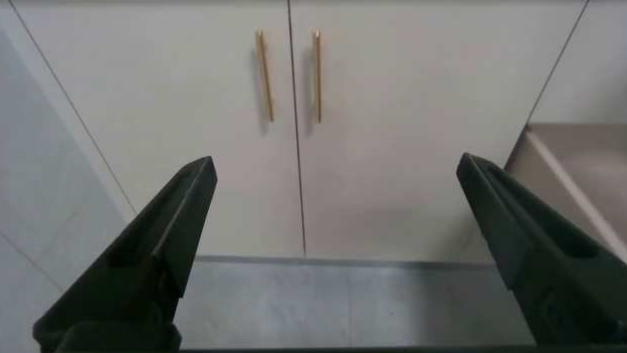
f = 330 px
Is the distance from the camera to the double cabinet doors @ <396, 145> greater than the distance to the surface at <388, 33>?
yes

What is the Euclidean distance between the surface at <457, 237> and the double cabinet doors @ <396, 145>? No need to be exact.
Estimated: 32 centimeters.

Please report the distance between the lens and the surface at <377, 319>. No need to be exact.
I'd estimate 83 centimeters.

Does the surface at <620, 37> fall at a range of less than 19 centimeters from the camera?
no

